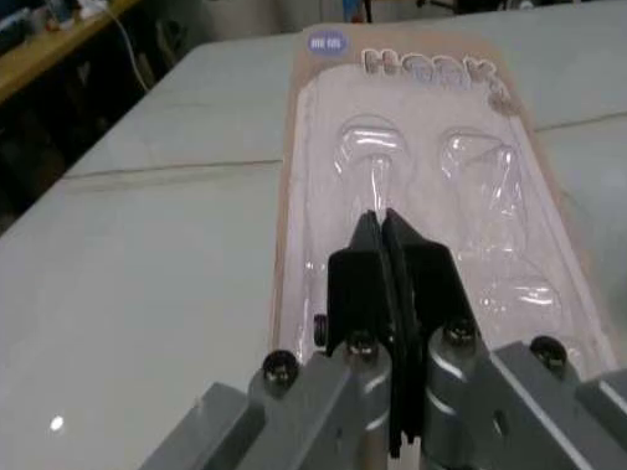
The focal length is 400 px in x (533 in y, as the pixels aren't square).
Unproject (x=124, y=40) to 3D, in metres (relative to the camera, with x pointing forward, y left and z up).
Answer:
(1.614, 0.737, 0.574)

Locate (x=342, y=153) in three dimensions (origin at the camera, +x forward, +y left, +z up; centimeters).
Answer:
(17.9, -1.3, 2.7)

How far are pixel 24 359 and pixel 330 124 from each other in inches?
16.51

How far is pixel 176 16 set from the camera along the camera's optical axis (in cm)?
299.8

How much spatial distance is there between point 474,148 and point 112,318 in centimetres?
39.5

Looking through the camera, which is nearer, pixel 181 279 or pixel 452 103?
pixel 452 103

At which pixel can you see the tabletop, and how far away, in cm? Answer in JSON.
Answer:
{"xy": [145, 305], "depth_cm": 43.4}

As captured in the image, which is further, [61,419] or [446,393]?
[61,419]

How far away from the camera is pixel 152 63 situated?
1.76 metres

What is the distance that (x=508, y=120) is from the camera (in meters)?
0.18

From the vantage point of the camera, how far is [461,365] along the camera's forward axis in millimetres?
86

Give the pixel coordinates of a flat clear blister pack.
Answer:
(424, 166)

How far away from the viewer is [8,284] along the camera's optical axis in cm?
52.8

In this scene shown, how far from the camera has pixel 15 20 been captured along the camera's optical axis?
1.55 meters

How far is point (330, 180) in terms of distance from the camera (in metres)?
0.17

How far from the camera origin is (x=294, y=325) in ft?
0.47

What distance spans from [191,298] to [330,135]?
285 mm

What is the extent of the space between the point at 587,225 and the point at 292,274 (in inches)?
12.11

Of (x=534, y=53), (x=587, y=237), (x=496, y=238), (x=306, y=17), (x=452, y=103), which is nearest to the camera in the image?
(x=496, y=238)
